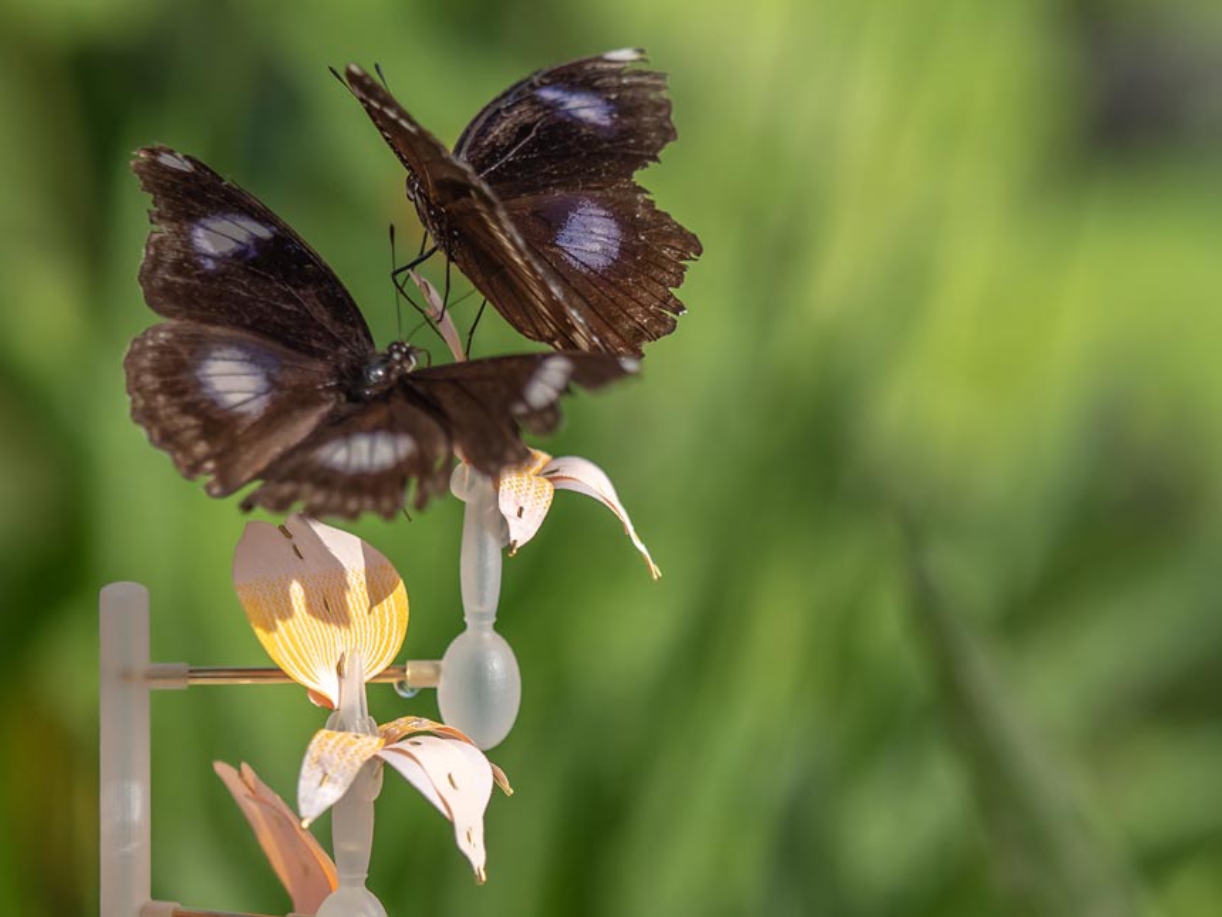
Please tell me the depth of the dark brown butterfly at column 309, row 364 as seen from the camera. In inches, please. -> ~14.5 in
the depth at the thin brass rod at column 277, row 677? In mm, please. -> ~396 mm
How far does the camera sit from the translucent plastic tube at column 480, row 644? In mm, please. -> ~392 mm
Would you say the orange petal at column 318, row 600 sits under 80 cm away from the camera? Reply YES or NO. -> YES
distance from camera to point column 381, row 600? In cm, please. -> ~38.9 cm
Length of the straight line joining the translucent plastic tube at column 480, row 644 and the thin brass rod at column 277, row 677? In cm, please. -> ~3.7 cm
